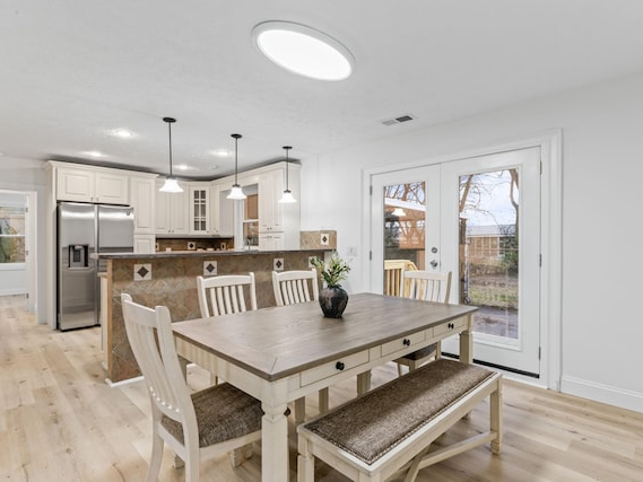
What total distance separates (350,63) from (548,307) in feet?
7.93

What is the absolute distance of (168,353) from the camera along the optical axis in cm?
128

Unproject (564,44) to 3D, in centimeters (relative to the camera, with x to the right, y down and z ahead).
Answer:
(144, -117, 211)

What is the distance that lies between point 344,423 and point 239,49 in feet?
6.87

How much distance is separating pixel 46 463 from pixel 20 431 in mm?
498

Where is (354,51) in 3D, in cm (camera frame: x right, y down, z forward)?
(20, -115, 215)

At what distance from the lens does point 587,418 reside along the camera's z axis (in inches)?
93.9

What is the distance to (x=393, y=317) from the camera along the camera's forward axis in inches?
82.8

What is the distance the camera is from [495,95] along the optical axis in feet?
9.29

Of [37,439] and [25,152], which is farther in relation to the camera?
[25,152]

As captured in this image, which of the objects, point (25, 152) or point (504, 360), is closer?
point (504, 360)

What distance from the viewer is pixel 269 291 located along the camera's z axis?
12.5 ft

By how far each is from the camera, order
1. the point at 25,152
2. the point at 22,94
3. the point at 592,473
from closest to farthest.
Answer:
the point at 592,473
the point at 22,94
the point at 25,152

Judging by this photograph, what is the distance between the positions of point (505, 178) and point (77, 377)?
13.5 ft

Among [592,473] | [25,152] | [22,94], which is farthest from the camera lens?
[25,152]

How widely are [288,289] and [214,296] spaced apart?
0.63m

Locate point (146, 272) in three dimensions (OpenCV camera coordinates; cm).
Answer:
(-149, 27, 300)

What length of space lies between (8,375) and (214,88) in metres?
3.05

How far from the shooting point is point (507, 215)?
3117mm

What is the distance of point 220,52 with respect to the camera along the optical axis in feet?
7.06

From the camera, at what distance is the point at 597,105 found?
2.64m

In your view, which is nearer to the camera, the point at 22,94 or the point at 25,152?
the point at 22,94

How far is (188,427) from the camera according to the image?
4.32ft
